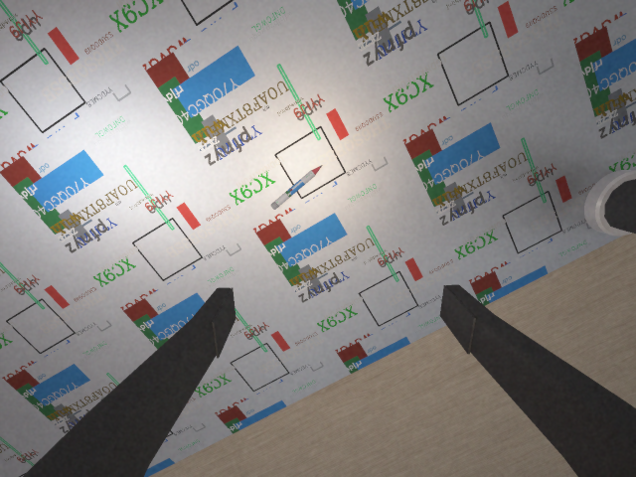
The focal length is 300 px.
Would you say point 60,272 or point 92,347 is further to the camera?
point 92,347

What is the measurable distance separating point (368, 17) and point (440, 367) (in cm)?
148.6

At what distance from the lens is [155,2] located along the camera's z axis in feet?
1.095

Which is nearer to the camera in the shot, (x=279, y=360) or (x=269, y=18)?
(x=269, y=18)

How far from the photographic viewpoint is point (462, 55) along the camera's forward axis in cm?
36.2

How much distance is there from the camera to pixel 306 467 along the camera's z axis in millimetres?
1575

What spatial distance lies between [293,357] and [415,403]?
1.304m

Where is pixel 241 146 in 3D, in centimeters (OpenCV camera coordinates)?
(-9.7, -11.7, 38.1)

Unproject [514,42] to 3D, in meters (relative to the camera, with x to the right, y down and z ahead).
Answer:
(0.237, -0.237, 0.360)

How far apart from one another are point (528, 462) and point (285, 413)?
1.367 metres

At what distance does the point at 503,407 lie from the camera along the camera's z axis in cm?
151.5

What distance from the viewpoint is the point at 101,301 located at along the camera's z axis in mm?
433

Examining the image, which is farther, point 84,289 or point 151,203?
point 84,289

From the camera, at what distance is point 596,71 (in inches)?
14.68

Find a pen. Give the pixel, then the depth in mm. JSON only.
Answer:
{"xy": [295, 188], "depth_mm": 389}

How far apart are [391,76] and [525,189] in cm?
24.1

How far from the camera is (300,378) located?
0.486 m

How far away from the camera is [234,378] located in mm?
480
